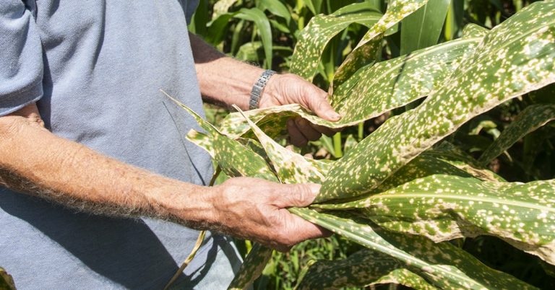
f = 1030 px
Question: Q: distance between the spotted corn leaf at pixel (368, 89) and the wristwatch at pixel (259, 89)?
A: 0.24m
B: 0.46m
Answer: A

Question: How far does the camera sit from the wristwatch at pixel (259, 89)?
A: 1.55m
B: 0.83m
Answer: A

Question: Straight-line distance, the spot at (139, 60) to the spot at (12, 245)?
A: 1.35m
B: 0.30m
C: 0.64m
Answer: B

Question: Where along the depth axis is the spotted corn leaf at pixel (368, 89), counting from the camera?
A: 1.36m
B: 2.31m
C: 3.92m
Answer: A

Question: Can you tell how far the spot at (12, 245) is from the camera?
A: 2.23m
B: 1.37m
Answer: B

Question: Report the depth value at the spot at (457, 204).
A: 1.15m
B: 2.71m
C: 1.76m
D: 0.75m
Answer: A

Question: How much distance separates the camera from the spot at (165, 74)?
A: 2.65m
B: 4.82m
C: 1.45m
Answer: C

